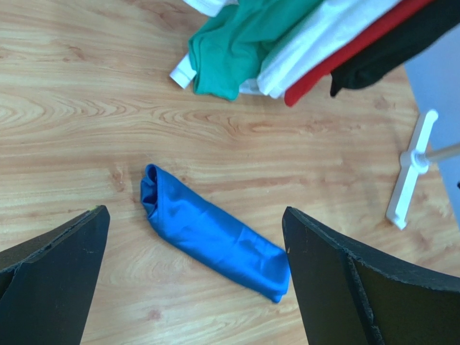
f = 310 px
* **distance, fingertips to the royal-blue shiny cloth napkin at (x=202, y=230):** 24.0 cm
